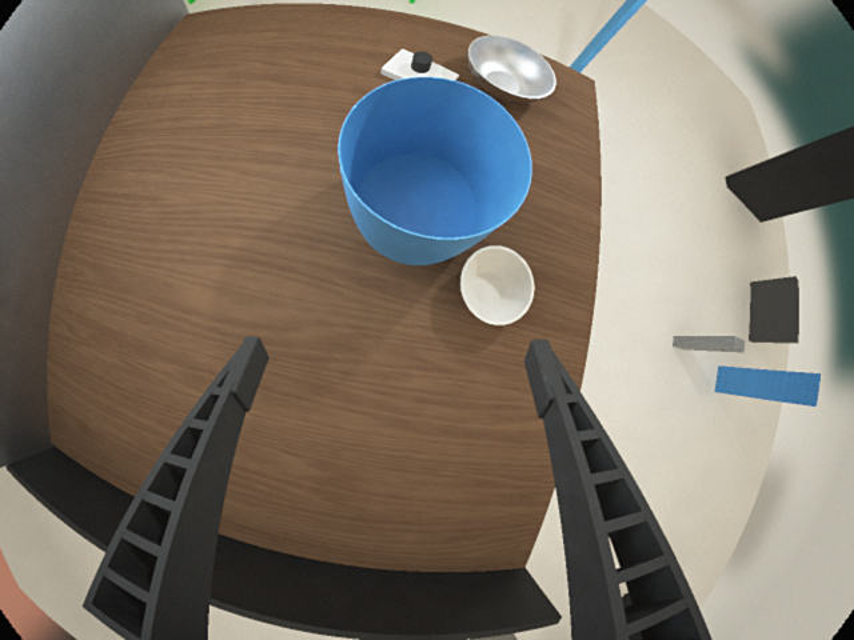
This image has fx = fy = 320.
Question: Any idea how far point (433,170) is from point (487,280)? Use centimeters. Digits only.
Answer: 19.2

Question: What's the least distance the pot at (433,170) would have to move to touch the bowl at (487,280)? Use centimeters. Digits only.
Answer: 1.1

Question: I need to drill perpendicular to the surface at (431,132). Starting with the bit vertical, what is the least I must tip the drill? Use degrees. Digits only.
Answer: 86

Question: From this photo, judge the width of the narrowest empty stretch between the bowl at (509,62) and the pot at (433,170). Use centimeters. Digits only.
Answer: 14.7

